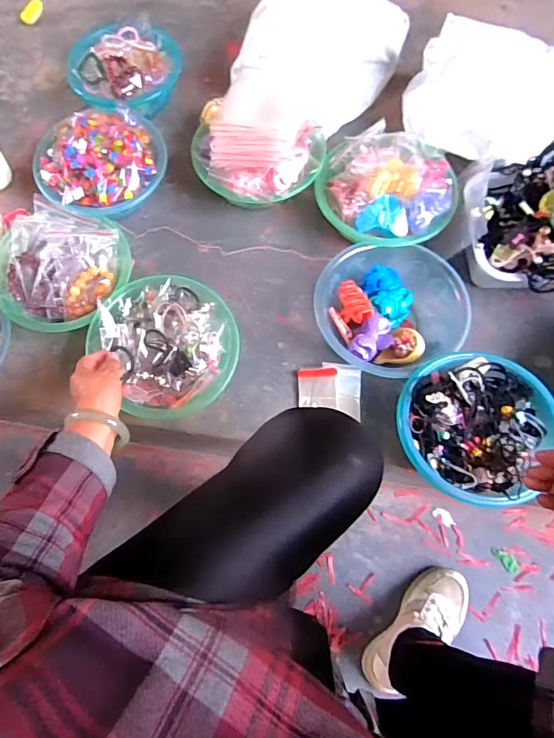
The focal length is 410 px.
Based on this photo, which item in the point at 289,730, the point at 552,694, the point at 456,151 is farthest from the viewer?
the point at 456,151

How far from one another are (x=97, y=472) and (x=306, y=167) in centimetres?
63.8

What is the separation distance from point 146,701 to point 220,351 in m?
0.509

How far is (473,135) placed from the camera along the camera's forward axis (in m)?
0.871

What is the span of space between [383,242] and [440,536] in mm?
560

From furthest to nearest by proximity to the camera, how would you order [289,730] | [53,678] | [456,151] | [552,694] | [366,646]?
[456,151] > [366,646] > [552,694] > [289,730] > [53,678]

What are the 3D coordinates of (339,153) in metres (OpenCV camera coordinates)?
(0.099, -0.387, 0.806)

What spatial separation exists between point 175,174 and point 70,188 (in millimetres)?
224

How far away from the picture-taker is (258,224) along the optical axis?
0.816 m

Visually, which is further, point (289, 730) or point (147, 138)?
point (147, 138)

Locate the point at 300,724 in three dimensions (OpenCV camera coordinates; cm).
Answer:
(1.2, 20.4, 22.2)

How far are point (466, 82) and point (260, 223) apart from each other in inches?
18.45

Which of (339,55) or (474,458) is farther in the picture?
(339,55)

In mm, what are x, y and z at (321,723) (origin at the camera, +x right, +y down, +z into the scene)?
(24, 207, 228)

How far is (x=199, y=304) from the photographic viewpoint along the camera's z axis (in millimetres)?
660

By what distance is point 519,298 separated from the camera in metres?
0.842

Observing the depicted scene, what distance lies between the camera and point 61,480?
0.365m

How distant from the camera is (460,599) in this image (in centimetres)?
74.4

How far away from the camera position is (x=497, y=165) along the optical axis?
0.824m

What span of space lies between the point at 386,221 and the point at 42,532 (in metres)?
0.688

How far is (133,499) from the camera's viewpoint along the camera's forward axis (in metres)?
0.758

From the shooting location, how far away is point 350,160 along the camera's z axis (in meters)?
0.795
